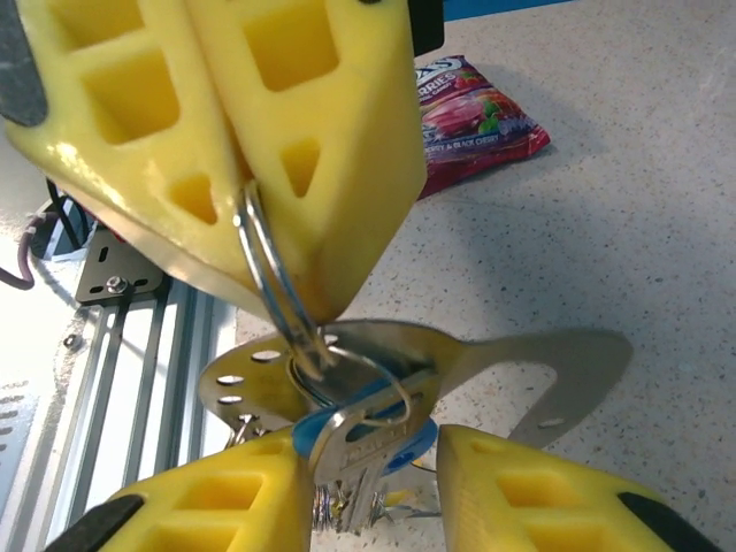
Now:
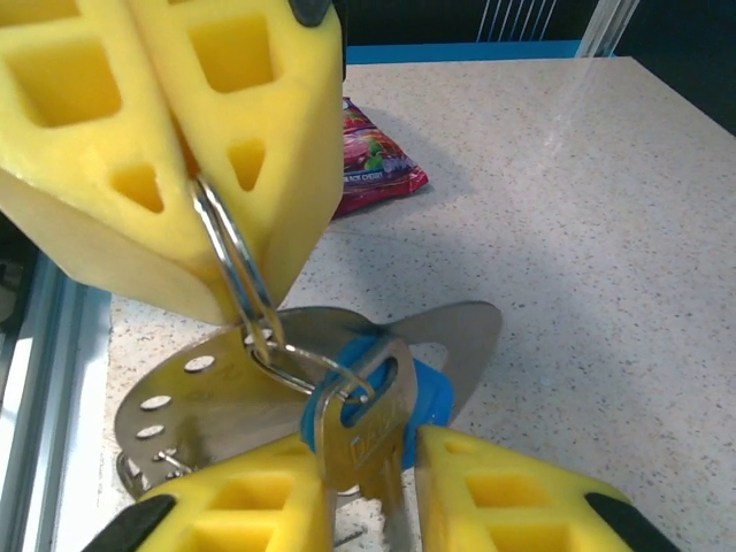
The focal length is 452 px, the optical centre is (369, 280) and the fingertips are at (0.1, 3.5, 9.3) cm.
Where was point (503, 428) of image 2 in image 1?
[629, 416]
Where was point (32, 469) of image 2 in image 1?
[181, 410]
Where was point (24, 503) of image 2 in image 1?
[177, 431]
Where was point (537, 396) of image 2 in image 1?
[674, 383]
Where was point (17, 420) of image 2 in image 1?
[168, 371]
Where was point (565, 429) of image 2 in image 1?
[708, 423]
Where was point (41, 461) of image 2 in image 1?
[188, 405]
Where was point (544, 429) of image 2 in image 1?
[681, 421]
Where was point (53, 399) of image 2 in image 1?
[194, 355]
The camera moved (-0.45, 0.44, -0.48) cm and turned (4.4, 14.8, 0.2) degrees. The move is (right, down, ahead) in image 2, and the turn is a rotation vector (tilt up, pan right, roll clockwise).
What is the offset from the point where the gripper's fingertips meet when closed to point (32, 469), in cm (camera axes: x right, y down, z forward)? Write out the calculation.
Same point in image 1: (181, 410)
Lens distortion: too large to triangulate
Depth by eye ~ 24.5 cm
Right of the camera ~ -18.5 cm
Down from the camera ~ 10.4 cm
Offset = (right, down, depth) - fingertips = (-18.5, 10.4, 24.5) - (0.1, 3.5, 9.3) = (-18.6, 6.9, 15.2) cm
Would the fingertips close on that exact spot? no
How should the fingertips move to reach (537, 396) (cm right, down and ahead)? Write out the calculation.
Same point in image 1: (674, 383)
Lens distortion: small
Corrected for the turn = (674, 383) rotated by (-4.4, -14.8, -0.2) degrees = (531, 404)
Disparity in y = 404 - 396 = 8 px, too small to triangulate
Depth by eye ~ 30.2 cm
Right of the camera = (x - centre x) * depth / focal length = (537 - 369) * 30.2 / 452 = 11.2 cm
Down from the camera = (y - centre y) * depth / focal length = (396 - 280) * 30.2 / 452 = 7.8 cm
Offset = (right, down, depth) - fingertips = (11.2, 7.8, 30.2) - (0.1, 3.5, 9.3) = (11.1, 4.3, 20.9) cm
Would the fingertips close on that exact spot? no
